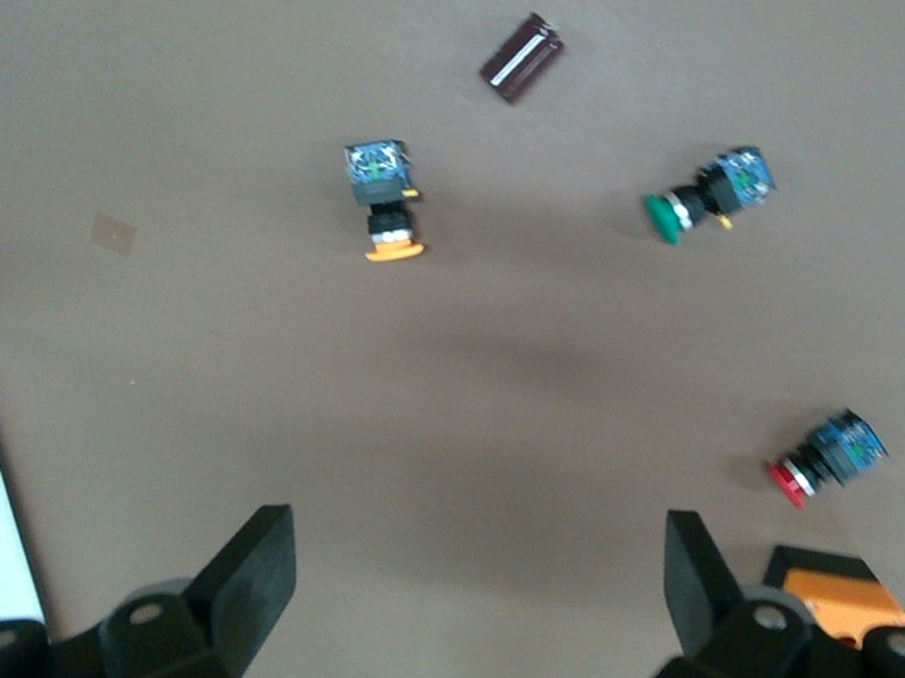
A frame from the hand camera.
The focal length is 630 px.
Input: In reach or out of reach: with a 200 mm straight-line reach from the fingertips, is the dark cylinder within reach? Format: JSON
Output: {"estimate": false}
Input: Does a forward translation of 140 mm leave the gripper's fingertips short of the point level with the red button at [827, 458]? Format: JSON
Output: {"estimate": true}
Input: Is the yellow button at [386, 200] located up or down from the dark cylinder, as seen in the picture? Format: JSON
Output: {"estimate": "down"}
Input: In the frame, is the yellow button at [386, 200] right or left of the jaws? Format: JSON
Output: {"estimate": "left"}
